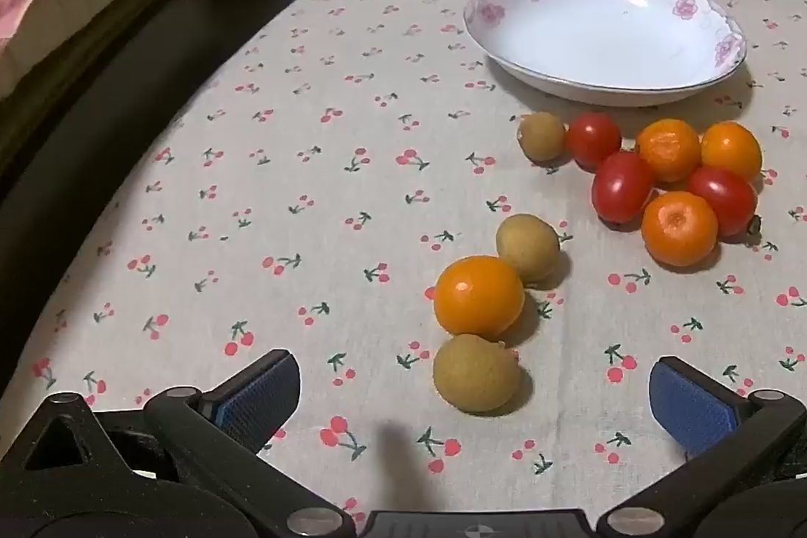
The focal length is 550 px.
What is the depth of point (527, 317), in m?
0.229
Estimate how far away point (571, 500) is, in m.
0.176
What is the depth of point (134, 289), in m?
0.239
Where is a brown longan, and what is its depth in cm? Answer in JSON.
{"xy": [540, 135], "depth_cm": 27.9}
